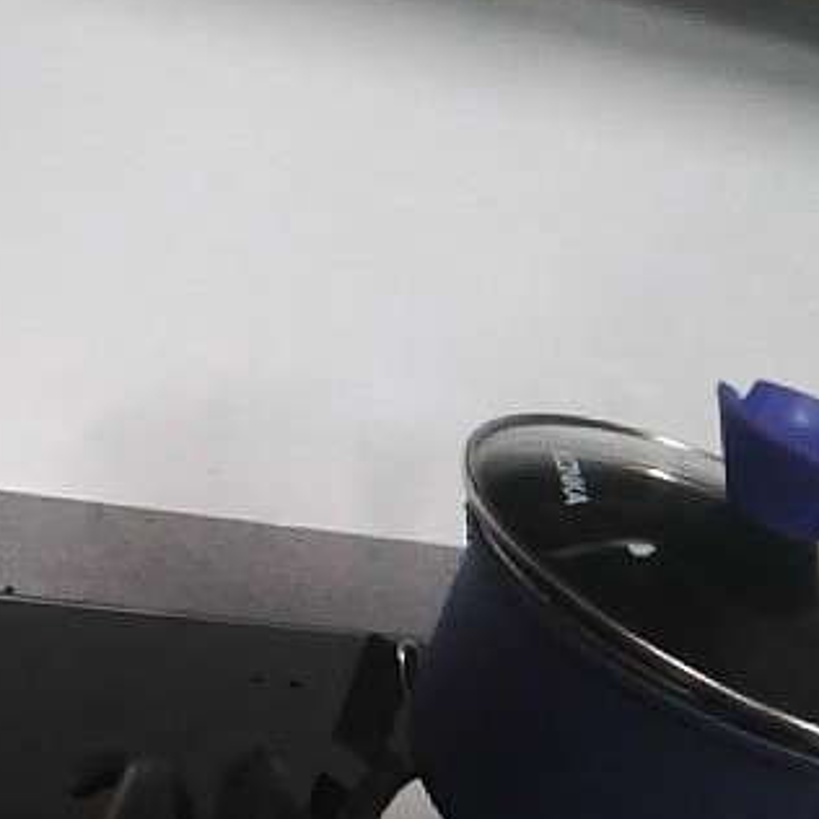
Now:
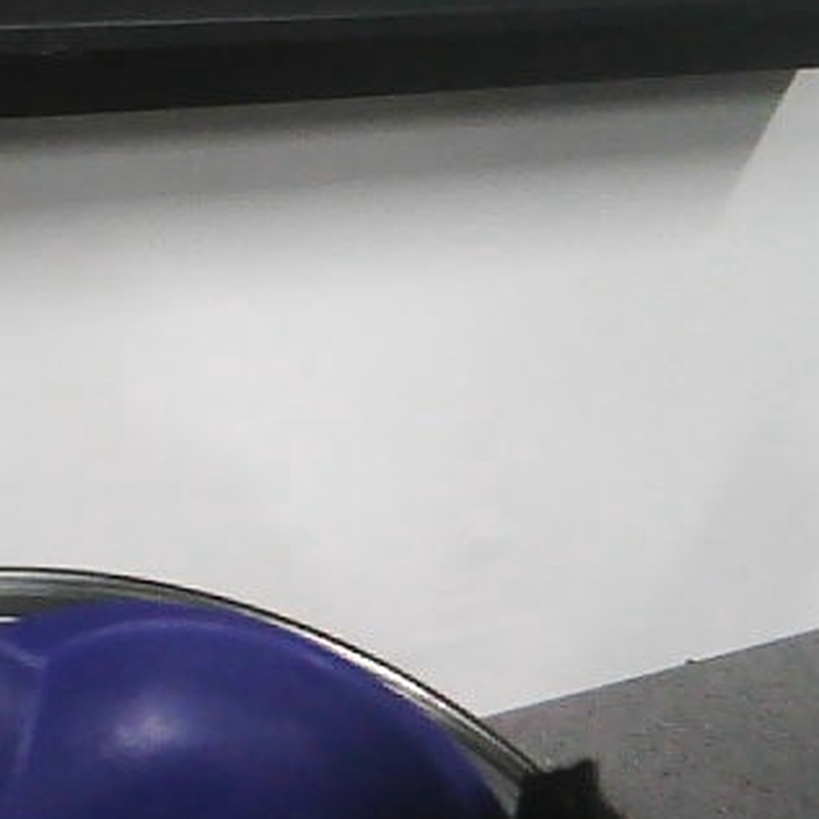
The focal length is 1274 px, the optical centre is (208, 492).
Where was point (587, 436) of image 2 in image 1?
[724, 336]
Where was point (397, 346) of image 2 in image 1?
[591, 195]
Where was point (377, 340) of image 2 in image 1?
[576, 185]
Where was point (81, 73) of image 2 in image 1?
out of view
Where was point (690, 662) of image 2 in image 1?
hidden
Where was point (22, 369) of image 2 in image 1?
[309, 111]
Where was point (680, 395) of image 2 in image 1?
[812, 327]
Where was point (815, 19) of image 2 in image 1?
out of view
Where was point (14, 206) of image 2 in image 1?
out of view
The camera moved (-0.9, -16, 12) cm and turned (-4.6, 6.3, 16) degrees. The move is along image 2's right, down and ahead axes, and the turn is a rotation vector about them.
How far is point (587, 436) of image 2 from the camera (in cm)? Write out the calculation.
In image 1: (724, 336)
Lens distortion: small
With the camera's turn undone = (724, 336) rotated by (4.6, -6.3, -16) degrees = (501, 124)
Shift in y = 124 - 436 = -312 px
Pixels from centre = 124 - 492 = -368 px
Depth = (focal length · move down - pixels from centre · move ahead) / shift = (1274 · (-16) - (-368) · 12) / (-312) = (-20384 - (-4416)) / (-312) = -15968 / (-312) = 51.2 cm
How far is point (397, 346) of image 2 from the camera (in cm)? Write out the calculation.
In image 1: (591, 195)
Lens distortion: small
With the camera's turn undone = (591, 195) rotated by (4.6, -6.3, -16) degrees = (342, 18)
Shift in y = 18 - 346 = -328 px
Pixels from centre = 18 - 492 = -474 px
Depth = (focal length · move down - pixels from centre · move ahead) / shift = (1274 · (-16) - (-474) · 12) / (-328) = (-20384 - (-5688)) / (-328) = -14696 / (-328) = 44.8 cm
